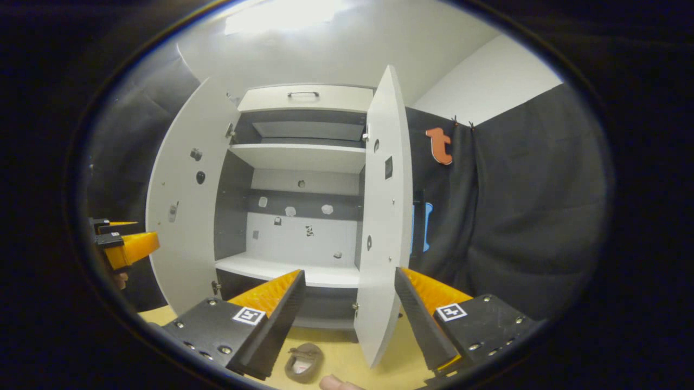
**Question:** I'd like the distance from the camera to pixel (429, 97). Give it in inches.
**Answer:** 61 inches, roughly.

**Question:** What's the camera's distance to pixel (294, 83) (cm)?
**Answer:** The camera is 52 centimeters from pixel (294, 83).

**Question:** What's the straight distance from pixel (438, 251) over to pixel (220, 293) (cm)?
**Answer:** Around 107 centimeters.

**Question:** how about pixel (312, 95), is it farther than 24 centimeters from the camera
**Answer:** Yes.

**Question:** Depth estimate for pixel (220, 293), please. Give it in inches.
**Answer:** I'd say 15 inches.

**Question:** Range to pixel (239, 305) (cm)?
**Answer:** It's 7 centimeters away.

